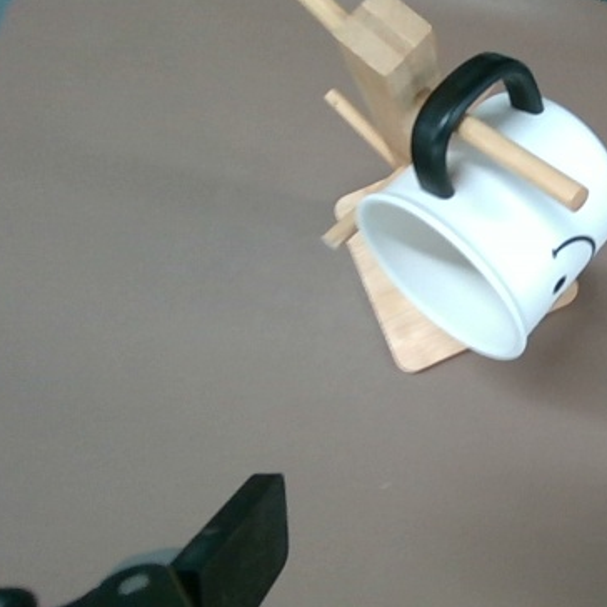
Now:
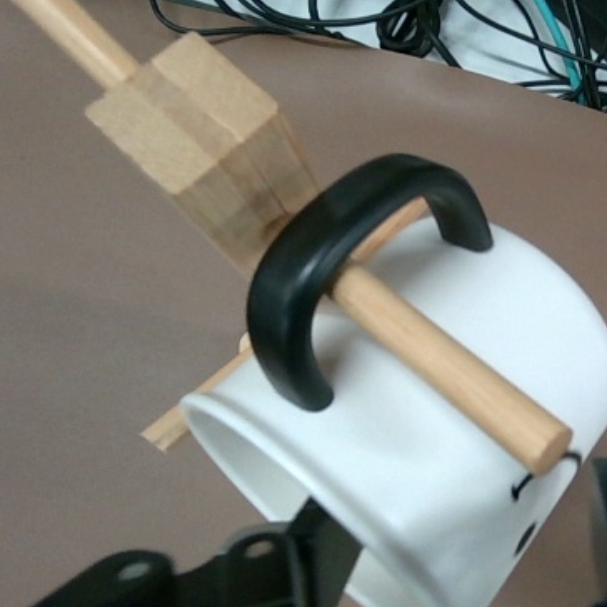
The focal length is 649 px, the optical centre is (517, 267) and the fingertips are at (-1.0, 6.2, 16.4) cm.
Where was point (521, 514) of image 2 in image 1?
[558, 267]
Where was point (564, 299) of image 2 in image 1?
[585, 142]
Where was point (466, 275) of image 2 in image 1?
[527, 127]
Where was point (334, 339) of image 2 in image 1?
[453, 161]
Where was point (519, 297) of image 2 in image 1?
[558, 140]
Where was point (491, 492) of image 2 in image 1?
[542, 244]
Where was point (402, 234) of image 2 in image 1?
[485, 103]
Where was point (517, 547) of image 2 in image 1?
[555, 288]
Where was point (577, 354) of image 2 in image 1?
[595, 175]
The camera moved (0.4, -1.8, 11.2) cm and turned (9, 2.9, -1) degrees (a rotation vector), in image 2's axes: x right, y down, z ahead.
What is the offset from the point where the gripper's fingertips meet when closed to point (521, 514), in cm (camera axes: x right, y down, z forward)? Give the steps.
Match in image 1: (558, 267)
Lens distortion: small
Corrected for the turn = (558, 267) rotated by (-9, -2.9, 1) degrees = (524, 370)
Shift in y = 370 − 514 = -144 px
Pixels from centre = 370 − 267 = 103 px
Depth = (focal length × move down − pixels from centre × move ahead) / shift = (649 × (-1.8) − 103 × 11.2) / (-144) = (-1168.2 − 1153.6) / (-144) = -2321.8 / (-144) = 16.1 cm
Right of the camera = (x − centre x) × depth / focal length = (521 − 517) × 16.1 / 649 = 0.1 cm
Down from the camera = (y − centre y) × depth / focal length = (514 − 267) × 16.1 / 649 = 6.1 cm
Offset = (right, down, depth) − fingertips = (0.1, 6.1, 16.1) − (-1.0, 6.2, 16.4) = (1.1, -0.1, -0.3) cm
Between the fingers? yes
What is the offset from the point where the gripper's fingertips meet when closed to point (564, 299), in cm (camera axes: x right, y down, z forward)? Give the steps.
Match in image 1: (585, 142)
Lens distortion: small
Corrected for the turn = (585, 142) rotated by (-9, -2.9, 1) degrees = (552, 247)
Shift in y = 247 − 299 = -52 px
Pixels from centre = 247 − 267 = -20 px
Depth = (focal length × move down − pixels from centre × move ahead) / shift = (649 × (-1.8) − (-20) × 11.2) / (-52) = (-1168.2 − (-224)) / (-52) = -944.2 / (-52) = 18.2 cm
Right of the camera = (x − centre x) × depth / focal length = (564 − 517) × 18.2 / 649 = 1.3 cm
Down from the camera = (y − centre y) × depth / focal length = (299 − 267) × 18.2 / 649 = 0.9 cm
Offset = (right, down, depth) − fingertips = (1.3, 0.9, 18.2) − (-1.0, 6.2, 16.4) = (2.3, -5.3, 1.8) cm
Between the fingers? no
